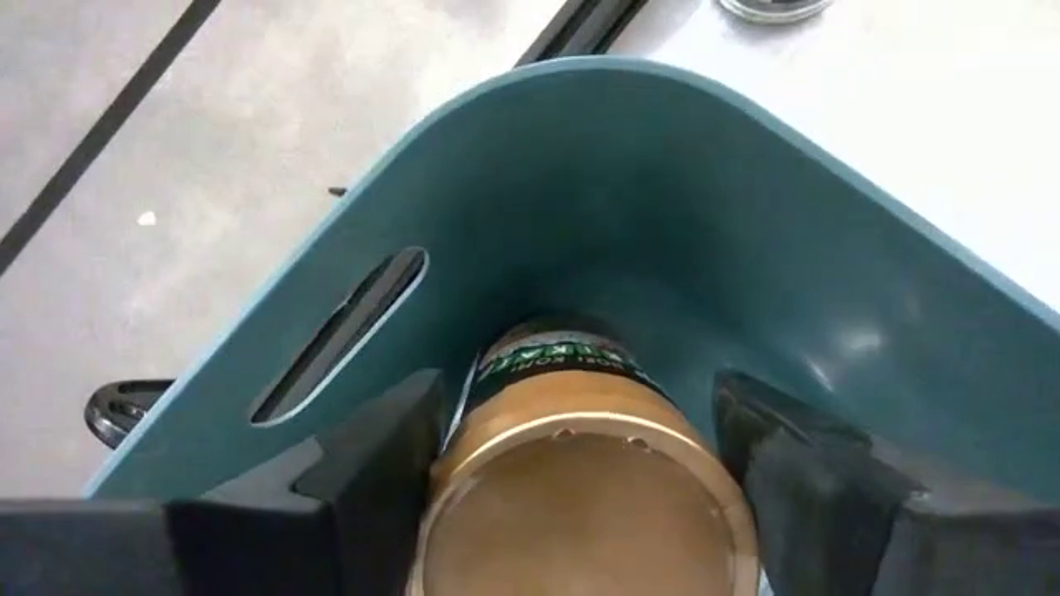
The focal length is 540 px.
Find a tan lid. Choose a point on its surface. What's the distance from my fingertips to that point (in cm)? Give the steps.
Where the fingertips would meet: at (583, 397), depth ≈ 11.0 cm
Tan lid: at (578, 480), depth ≈ 8.7 cm
Forward = object depth - fingertip depth = 8.7 - 11.0 = -2.3 cm
Right of the fingertips ≈ -0.3 cm
Down from the fingertips ≈ 1.0 cm
Straight-line distance = √(forward² + right² + down²) = √((-2.3)² + (-0.3)² + 1.0²) = 2.5 cm
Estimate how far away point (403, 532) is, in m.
0.084
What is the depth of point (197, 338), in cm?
120.4
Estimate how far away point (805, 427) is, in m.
0.078
